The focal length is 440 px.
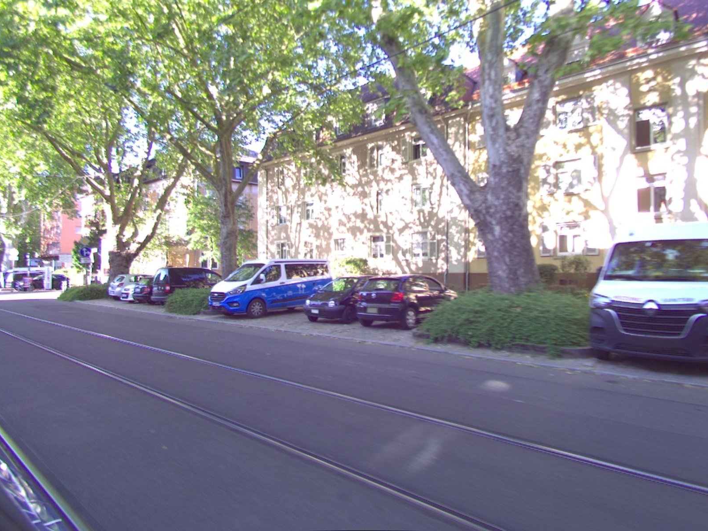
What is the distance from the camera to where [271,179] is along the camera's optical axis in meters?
36.2

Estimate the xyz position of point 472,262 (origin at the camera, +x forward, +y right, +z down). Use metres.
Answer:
(24.07, 6.53, -0.16)

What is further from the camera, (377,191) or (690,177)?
(377,191)

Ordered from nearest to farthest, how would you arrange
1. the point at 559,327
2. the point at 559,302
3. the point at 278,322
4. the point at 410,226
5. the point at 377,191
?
the point at 559,327, the point at 559,302, the point at 278,322, the point at 410,226, the point at 377,191

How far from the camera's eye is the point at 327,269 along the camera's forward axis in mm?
17898

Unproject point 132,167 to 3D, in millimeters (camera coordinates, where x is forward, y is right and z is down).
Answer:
(31835, -15703, -6794)

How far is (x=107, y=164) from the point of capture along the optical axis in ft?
91.1

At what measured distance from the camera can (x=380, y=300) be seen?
11.7m

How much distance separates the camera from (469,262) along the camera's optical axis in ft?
79.3

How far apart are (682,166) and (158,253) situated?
144 ft

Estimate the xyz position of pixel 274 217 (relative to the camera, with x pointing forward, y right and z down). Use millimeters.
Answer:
(35841, -6376, -3737)

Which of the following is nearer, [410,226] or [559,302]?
[559,302]

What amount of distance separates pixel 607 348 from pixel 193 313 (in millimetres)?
14209

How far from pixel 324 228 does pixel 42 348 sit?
75.9ft

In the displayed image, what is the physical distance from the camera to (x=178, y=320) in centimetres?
1675

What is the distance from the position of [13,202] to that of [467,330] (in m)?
58.3

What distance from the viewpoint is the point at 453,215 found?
24.5 meters

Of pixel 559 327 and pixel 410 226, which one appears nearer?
pixel 559 327

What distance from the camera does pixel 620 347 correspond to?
6.86 m

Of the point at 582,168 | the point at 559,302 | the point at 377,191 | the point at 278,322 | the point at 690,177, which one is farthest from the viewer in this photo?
the point at 377,191

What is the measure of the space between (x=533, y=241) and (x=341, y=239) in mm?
20995

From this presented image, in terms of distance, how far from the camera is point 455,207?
964 inches

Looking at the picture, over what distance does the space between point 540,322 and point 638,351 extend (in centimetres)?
184
